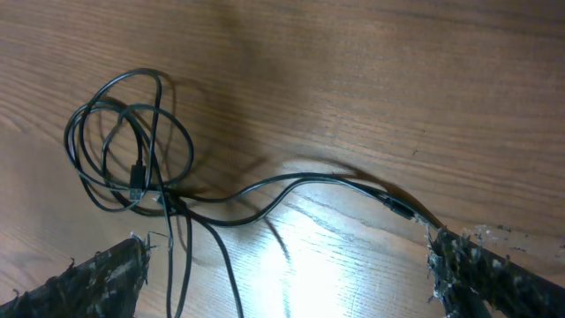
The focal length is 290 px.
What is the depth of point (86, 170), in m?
0.365
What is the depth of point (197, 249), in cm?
32.7
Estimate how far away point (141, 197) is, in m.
0.335
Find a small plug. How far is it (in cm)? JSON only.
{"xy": [138, 168], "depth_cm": 32.5}
